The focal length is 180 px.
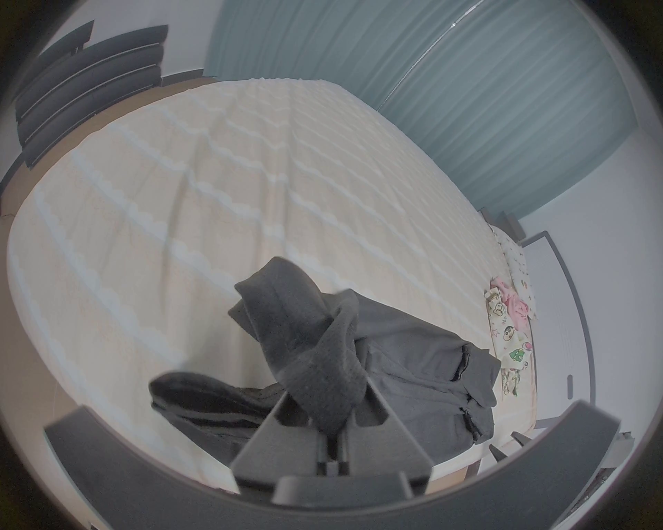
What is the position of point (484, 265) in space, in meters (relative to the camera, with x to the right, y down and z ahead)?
(0.621, 0.002, 0.585)

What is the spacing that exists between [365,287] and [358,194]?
17.0 centimetres

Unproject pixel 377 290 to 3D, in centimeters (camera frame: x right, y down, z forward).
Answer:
(6.1, 3.3, 22.7)

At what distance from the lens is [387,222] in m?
0.308

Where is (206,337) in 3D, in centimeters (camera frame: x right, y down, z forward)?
(-9.6, 5.7, 11.6)

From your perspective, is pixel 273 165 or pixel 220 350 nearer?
pixel 220 350

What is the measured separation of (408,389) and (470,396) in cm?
17.2

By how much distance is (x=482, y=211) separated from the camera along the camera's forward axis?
1.382 m

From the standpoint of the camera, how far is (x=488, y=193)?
4.029 feet

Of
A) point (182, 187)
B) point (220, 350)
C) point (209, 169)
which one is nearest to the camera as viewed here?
point (220, 350)

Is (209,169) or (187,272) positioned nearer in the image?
(187,272)

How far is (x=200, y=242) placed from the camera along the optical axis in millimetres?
141

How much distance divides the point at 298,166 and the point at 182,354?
0.271 metres

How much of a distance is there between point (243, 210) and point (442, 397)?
1.033 feet

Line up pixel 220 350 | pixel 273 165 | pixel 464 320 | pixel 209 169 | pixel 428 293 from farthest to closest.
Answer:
pixel 464 320 → pixel 428 293 → pixel 273 165 → pixel 209 169 → pixel 220 350

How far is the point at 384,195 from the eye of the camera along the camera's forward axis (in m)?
0.347

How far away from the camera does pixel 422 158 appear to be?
31.02 inches

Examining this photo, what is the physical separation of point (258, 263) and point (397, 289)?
0.191 metres

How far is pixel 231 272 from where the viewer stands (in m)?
0.146

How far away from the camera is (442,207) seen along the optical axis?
1.811 ft

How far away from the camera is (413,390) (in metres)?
0.144

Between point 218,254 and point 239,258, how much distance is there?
2.0 centimetres

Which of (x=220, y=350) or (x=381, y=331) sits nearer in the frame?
(x=220, y=350)
